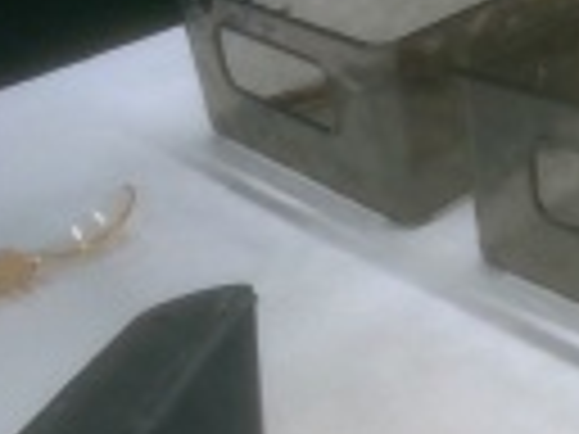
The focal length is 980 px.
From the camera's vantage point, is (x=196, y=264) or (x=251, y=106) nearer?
(x=196, y=264)

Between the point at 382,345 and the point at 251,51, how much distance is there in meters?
0.16

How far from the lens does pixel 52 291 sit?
1.302 ft

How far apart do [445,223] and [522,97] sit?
9.7 centimetres

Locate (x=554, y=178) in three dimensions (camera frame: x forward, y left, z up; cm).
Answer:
(31.2, -8.6, 1.3)

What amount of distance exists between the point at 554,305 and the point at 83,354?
163 mm

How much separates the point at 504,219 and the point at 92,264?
0.554 ft

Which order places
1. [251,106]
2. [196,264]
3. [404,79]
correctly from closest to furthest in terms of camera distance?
[404,79]
[196,264]
[251,106]

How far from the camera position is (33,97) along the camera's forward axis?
0.57 metres

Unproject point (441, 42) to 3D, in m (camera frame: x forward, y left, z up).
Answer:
(0.354, -0.055, 0.062)

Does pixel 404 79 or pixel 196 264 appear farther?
pixel 196 264

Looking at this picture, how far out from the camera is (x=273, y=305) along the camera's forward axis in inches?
14.13

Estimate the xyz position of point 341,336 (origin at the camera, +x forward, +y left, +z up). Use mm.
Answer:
(334, -19, -41)

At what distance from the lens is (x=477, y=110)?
31.5 cm

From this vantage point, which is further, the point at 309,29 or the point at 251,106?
the point at 251,106

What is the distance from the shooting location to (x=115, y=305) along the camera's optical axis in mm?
380

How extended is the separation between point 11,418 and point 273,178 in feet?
0.52

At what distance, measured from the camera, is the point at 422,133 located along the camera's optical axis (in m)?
0.36

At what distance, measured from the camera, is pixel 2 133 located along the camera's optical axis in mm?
535

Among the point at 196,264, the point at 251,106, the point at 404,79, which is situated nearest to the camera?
the point at 404,79

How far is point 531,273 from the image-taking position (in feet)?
1.09

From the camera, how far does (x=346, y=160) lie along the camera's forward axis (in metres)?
0.40

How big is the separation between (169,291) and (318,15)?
18.8 centimetres
